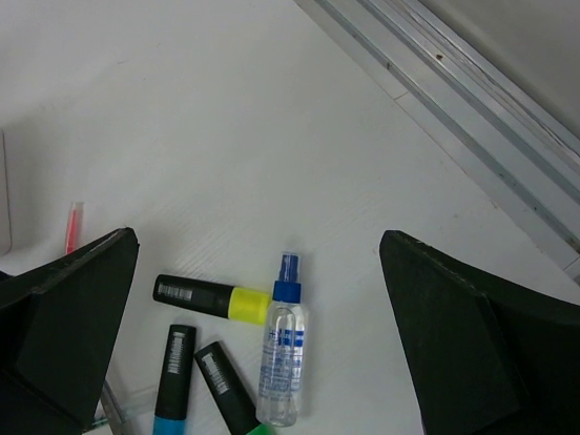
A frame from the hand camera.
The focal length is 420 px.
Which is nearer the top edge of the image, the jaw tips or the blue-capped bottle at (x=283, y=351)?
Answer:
the jaw tips
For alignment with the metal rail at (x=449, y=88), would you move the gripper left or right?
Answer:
right
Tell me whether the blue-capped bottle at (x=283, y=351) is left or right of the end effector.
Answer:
right
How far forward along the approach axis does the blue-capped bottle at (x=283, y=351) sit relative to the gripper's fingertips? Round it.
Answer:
3 cm
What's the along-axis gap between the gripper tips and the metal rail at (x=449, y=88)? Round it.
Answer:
23 cm
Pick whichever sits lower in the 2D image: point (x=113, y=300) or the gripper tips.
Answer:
point (x=113, y=300)
